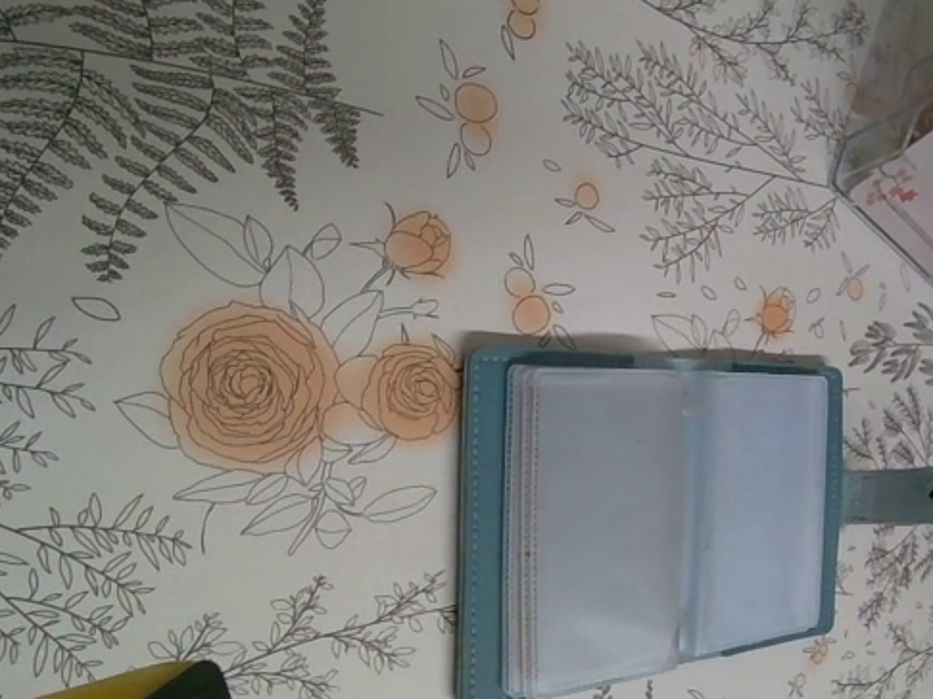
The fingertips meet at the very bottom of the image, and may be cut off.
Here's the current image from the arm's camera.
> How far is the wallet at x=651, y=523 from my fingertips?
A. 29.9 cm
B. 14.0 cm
B
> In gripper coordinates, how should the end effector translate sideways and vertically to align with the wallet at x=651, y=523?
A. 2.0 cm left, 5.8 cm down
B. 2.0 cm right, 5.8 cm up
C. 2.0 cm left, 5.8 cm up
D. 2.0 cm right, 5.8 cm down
D
